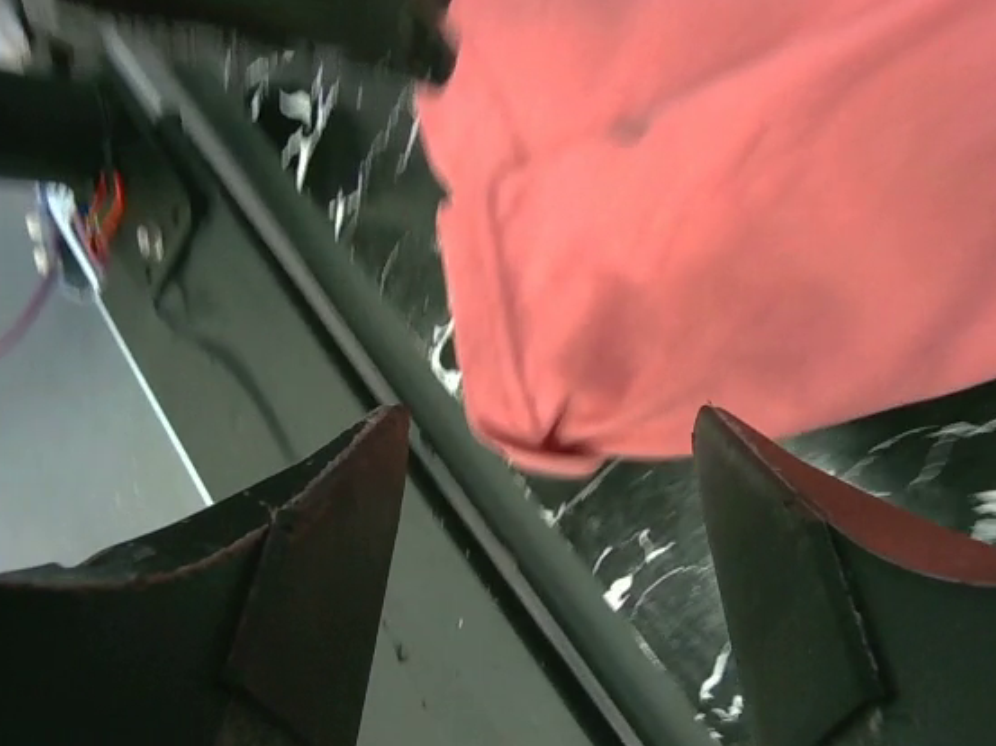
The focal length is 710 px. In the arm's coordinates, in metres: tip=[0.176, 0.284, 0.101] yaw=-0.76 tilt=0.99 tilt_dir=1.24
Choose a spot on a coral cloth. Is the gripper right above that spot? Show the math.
Coral cloth: pixel (778, 154)
Spot straight below the gripper: (674, 395)
Offset right in the picture ≈ 0.031 m
Offset up in the picture ≈ 0.066 m
Picture right, in the arm's axes = (cos(yaw), sin(yaw)) = (cos(-0.76), sin(-0.76)) = (0.725, -0.689)
Picture up, in the arm's axes = (-sin(yaw), cos(yaw)) = (0.689, 0.725)
Move = offset right × picture right + offset up × picture up = 0.031 × (0.725, -0.689) + 0.066 × (0.689, 0.725) = (0.068, 0.026) m
Goal = tip + move = (0.176, 0.284) + (0.068, 0.026) = (0.244, 0.310) m
Distance to move = √(0.068² + 0.026²) = 0.073 m
Lined up (within 0.02 m)? 0.073 ≥ 0.02, so no
